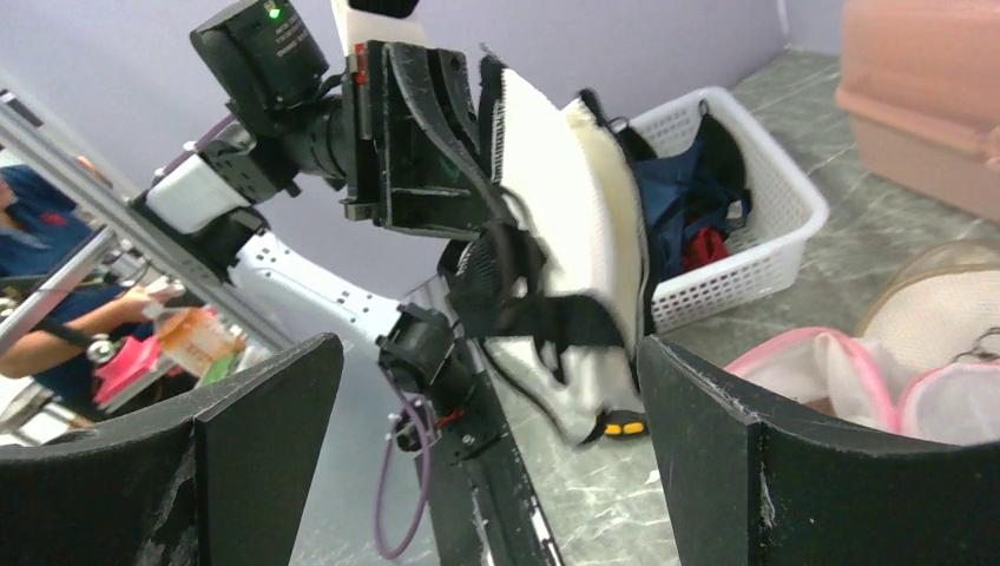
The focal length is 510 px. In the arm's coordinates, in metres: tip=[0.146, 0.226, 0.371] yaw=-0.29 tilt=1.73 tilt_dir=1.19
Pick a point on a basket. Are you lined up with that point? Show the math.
Basket: pixel (744, 277)
Where the gripper would land if lowered vertically: below the picture
Error right in the picture ≈ 0.109 m
Error up in the picture ≈ 0.289 m
Picture right, in the arm's axes = (cos(yaw), sin(yaw)) = (cos(-0.29), sin(-0.29)) = (0.958, -0.286)
Picture up, in the arm's axes = (-sin(yaw), cos(yaw)) = (0.286, 0.958)
Move = error right × picture right + error up × picture up = 0.109 × (0.958, -0.286) + 0.289 × (0.286, 0.958) = (0.187, 0.246) m
Target = tip + move = (0.146, 0.226) + (0.187, 0.246) = (0.333, 0.472) m
Distance to move = √(0.187² + 0.246²) = 0.309 m
Lined up (within 0.02 m)? 0.309 ≥ 0.02, so no
